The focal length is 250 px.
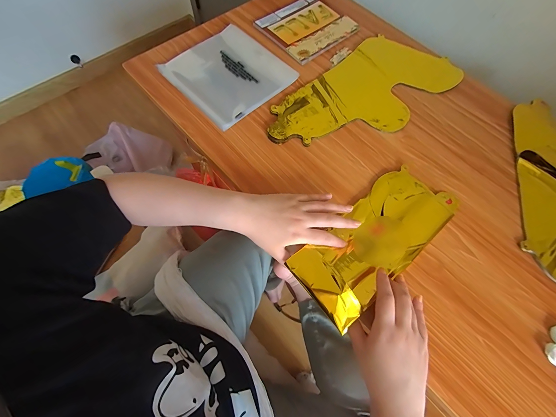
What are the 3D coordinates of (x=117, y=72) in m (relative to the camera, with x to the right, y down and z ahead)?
(-0.924, -0.782, 1.419)

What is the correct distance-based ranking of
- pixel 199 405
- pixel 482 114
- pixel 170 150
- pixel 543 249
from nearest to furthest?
pixel 199 405, pixel 543 249, pixel 482 114, pixel 170 150

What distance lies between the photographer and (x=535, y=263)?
0.384 m

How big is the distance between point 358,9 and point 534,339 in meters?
0.766

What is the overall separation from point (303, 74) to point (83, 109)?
4.859ft

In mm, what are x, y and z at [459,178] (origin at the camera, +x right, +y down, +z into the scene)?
(321, -53, 436)

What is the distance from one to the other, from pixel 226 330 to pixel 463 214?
1.583ft

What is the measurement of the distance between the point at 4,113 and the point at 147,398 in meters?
1.730

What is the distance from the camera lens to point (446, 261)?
38.0 centimetres

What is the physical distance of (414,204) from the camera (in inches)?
15.96

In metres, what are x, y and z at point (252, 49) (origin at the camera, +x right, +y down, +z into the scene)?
(-0.055, -0.335, 0.517)

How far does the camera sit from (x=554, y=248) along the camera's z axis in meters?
0.390

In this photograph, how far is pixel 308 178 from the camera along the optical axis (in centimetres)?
42.9

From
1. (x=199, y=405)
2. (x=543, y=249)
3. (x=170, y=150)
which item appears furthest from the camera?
(x=170, y=150)

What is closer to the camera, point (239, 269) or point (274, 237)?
point (274, 237)

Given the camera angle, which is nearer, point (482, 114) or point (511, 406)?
point (511, 406)

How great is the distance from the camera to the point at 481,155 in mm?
457

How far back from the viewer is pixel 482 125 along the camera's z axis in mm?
483

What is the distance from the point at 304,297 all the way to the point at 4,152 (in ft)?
5.584

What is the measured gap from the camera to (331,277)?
0.345 meters

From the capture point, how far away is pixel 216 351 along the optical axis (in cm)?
41.9

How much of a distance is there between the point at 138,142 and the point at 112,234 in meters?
0.920

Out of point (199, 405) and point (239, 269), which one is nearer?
point (199, 405)
